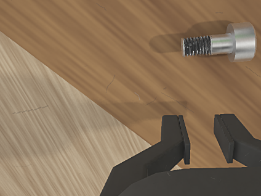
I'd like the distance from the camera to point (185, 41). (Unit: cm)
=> The depth is 13.7 centimeters.
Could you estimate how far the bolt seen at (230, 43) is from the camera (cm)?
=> Looks like 13.4 centimeters.
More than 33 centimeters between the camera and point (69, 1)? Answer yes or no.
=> No.
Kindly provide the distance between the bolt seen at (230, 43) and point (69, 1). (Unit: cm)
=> Straight line: 8.2 centimeters.
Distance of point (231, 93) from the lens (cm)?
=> About 15.9 centimeters from the camera.
